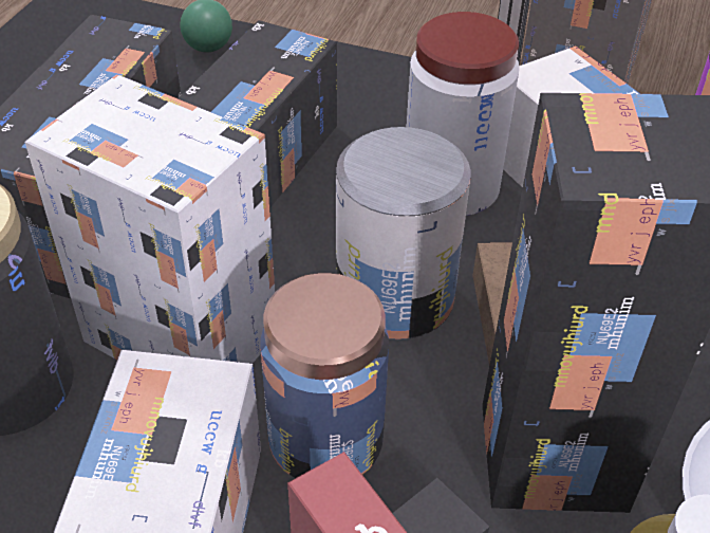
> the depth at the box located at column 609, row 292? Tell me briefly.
About 38.1cm.
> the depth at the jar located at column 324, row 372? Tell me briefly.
About 43.8cm.
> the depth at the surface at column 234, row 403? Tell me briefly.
About 45.1cm.
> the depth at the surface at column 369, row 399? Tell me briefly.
About 46.3cm.
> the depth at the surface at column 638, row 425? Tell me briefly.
About 44.5cm.
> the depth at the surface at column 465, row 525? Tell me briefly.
About 46.5cm.
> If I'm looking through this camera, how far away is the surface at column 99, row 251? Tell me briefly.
That's 49.3cm.
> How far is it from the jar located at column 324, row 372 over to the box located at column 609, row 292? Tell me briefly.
Best guess: 13.3cm.
